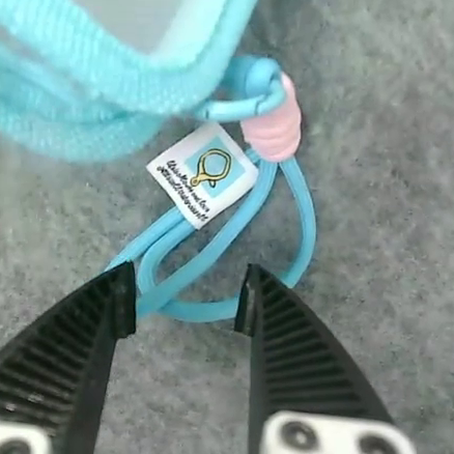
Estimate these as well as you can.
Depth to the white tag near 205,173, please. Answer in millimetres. 161 millimetres
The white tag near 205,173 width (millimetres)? 30 millimetres
